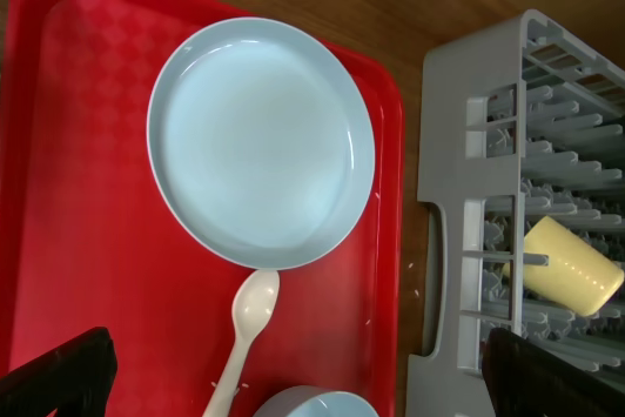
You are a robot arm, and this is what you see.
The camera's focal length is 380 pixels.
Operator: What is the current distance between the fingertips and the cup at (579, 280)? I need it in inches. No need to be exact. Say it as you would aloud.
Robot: fourteen inches
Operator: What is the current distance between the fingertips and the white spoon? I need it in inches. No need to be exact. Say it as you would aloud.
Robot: seven inches
